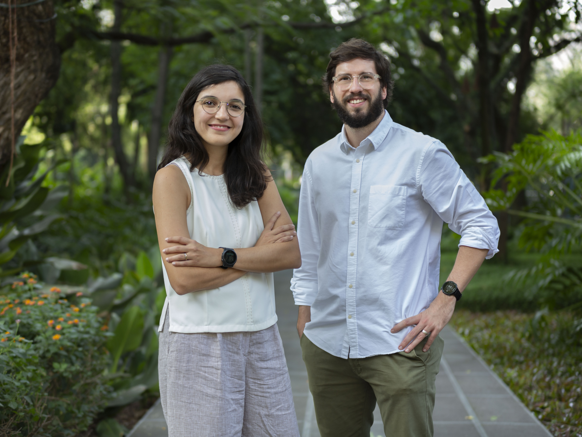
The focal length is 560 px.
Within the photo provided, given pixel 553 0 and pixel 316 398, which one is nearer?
pixel 316 398

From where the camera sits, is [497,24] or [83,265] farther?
[497,24]

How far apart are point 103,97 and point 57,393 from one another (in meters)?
16.3

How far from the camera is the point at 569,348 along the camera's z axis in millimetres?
4904

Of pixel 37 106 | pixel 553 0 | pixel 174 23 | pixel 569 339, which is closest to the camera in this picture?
pixel 37 106

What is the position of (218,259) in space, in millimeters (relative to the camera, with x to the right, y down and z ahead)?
(-226, 128, 1755)

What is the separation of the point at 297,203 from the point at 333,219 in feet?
71.3

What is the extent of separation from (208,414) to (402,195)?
997mm

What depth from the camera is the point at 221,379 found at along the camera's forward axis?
68.3 inches

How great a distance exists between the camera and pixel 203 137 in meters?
1.87

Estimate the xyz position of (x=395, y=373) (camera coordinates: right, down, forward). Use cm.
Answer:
(37, 54, 196)

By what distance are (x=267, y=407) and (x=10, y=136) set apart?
287 centimetres

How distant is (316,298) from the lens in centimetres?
222

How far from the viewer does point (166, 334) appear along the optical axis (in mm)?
1809

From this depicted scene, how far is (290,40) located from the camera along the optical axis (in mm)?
8336

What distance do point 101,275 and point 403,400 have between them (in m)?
4.75

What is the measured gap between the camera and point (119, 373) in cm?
367

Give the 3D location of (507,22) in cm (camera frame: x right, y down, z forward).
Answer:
(372, -336, 959)

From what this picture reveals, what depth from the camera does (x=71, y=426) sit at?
2.97 m

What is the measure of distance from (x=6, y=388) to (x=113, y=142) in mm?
9690

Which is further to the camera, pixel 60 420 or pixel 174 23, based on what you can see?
pixel 174 23

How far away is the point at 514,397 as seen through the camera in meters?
4.02

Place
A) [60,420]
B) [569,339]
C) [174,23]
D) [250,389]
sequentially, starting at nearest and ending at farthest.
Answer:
[250,389] < [60,420] < [569,339] < [174,23]
